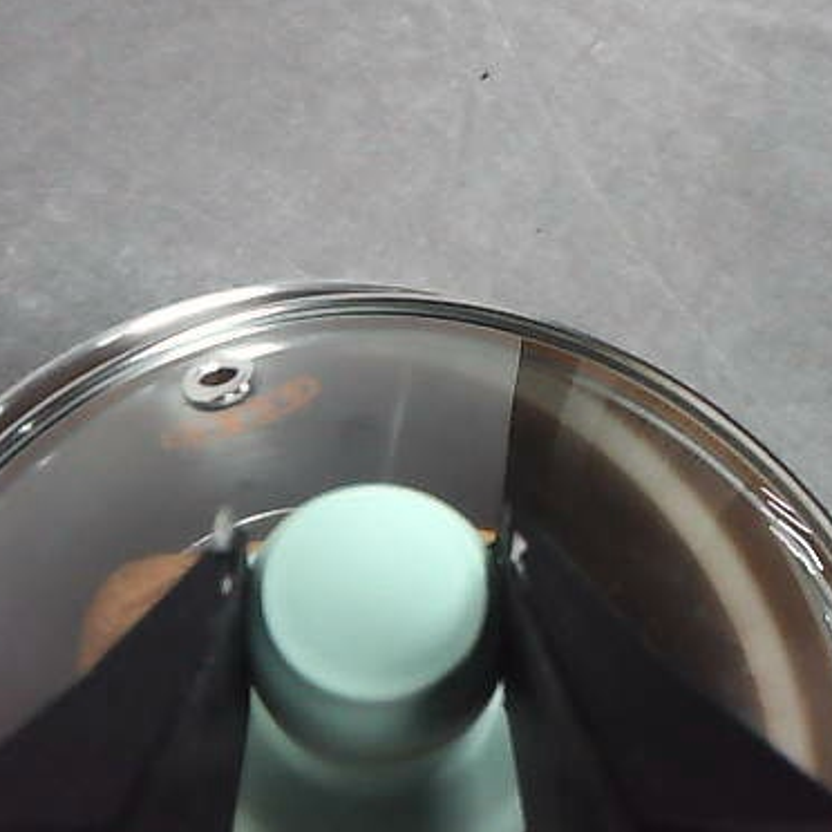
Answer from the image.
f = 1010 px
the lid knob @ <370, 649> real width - 1.0 inches.
